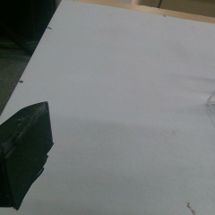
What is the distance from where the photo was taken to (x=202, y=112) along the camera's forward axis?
0.204m

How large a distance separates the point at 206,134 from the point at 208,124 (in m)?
0.016

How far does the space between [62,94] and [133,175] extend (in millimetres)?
104

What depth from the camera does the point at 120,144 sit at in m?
0.164

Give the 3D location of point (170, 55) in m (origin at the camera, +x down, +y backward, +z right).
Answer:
(-0.075, -0.279, 0.092)

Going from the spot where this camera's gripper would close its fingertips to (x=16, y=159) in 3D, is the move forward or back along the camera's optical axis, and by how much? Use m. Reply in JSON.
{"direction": "back", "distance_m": 0.045}

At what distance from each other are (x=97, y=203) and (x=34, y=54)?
188 mm

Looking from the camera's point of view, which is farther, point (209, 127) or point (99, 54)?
point (99, 54)

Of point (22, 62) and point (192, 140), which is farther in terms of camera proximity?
point (22, 62)

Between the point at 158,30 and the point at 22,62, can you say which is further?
the point at 22,62

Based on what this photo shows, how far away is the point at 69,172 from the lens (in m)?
0.140

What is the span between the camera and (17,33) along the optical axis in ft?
4.268

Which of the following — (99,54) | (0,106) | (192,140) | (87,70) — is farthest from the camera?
(0,106)

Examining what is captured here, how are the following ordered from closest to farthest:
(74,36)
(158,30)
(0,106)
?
(74,36), (158,30), (0,106)

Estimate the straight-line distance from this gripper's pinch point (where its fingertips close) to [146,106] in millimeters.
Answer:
93

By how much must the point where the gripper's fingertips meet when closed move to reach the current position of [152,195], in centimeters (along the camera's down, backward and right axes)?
(6.2, -2.7, 1.7)

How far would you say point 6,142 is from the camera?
0.062 metres

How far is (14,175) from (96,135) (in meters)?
0.103

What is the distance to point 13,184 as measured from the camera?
0.065m

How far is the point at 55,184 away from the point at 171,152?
0.097m

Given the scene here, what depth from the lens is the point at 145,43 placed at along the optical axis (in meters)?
0.296

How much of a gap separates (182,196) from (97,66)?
0.165 metres

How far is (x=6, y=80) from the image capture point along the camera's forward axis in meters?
1.198

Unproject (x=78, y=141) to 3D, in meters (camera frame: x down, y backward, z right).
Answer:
(0.027, -0.160, -0.023)

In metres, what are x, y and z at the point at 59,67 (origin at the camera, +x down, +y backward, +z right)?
(-0.046, -0.226, -0.055)

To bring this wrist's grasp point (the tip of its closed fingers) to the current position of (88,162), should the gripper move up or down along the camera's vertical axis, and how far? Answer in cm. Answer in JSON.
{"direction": "down", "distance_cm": 4.0}

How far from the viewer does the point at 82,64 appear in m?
0.237
